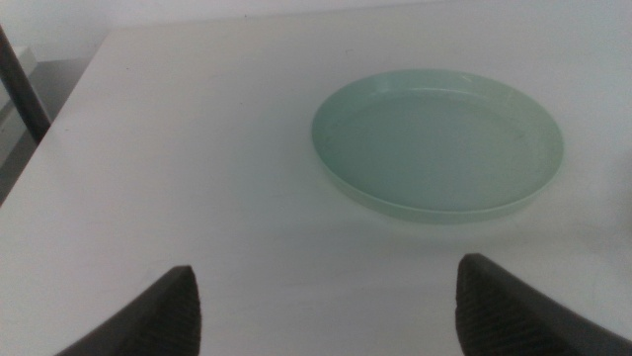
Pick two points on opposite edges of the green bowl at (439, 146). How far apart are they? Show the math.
True size ≈ 18.8 cm
Edges: (315, 146), (562, 146)
Apparent size = 562 - 315 = 247 px
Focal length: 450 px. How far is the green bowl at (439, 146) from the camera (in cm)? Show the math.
Distance = focal length × true size / apparent size = 450 × 18.8 / 247 = 34.3 cm
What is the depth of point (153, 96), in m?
0.445
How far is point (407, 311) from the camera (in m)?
0.252
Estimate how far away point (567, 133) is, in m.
0.369
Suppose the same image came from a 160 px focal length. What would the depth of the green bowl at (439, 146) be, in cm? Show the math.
Distance = focal length × true size / apparent size = 160 × 18.8 / 247 = 12.2 cm
